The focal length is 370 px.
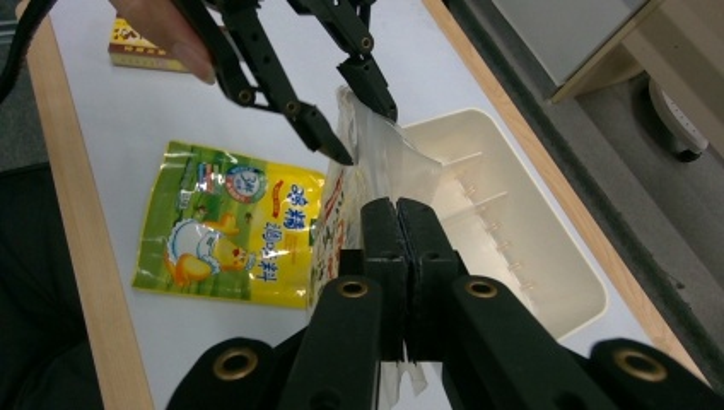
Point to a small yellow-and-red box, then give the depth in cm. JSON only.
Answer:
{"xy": [145, 55], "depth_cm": 40.7}

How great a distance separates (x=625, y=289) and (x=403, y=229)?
516 millimetres

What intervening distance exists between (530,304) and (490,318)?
39.1 cm

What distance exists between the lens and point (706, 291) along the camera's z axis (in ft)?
4.235

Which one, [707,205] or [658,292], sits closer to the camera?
[658,292]

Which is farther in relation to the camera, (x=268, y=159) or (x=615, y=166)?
(x=615, y=166)

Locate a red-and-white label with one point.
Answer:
[332, 217]

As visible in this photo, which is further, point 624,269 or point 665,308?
point 665,308

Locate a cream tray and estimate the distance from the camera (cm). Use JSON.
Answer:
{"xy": [513, 257], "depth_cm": 41.8}

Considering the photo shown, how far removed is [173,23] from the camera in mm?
149

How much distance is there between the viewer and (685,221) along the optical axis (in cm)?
141.7

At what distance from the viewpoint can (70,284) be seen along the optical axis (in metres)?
0.409

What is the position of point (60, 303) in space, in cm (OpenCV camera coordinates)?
(-33.0, 10.8, 40.4)

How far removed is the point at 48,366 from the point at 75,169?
0.639 ft

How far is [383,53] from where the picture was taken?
52.6 cm

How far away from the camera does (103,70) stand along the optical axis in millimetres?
407

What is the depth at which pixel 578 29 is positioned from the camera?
52.43 inches

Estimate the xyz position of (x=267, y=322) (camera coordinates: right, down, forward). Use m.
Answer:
(-0.086, 0.107, 0.339)

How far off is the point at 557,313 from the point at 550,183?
21.3cm

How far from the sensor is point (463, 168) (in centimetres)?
42.2
